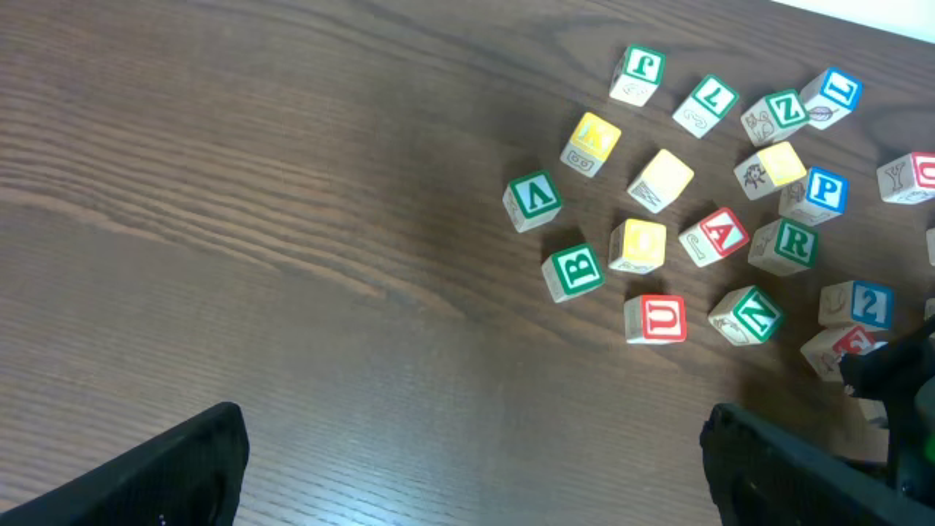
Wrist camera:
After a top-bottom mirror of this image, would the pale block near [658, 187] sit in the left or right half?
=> Right
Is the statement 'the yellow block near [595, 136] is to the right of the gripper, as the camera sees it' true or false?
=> True
